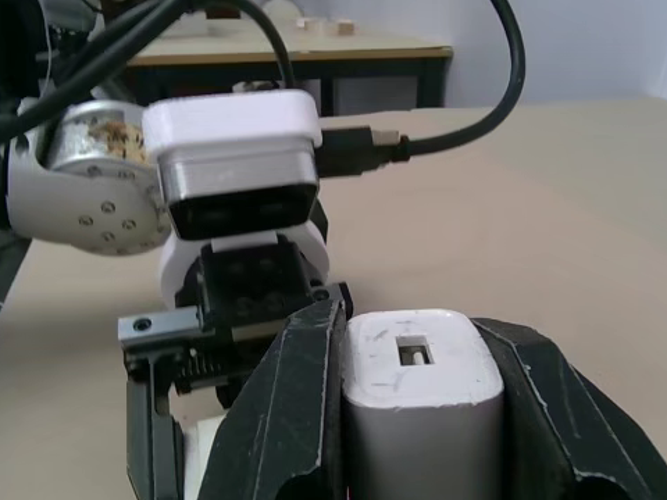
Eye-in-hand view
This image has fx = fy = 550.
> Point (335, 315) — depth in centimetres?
8.9
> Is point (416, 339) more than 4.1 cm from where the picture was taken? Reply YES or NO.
YES.
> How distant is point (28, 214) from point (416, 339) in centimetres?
22.3
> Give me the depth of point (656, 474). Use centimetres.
5.7
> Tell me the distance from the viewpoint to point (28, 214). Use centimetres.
24.9
